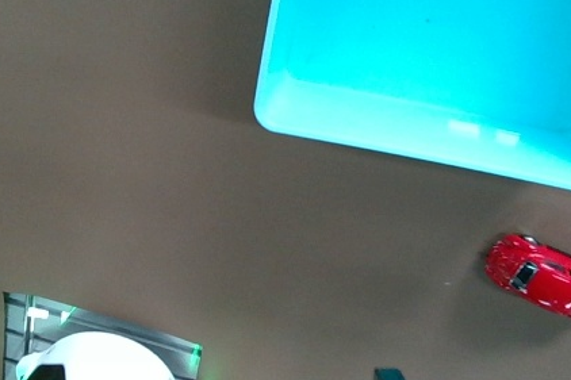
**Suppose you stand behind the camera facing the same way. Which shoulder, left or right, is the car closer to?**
Right

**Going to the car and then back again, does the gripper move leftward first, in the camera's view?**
No

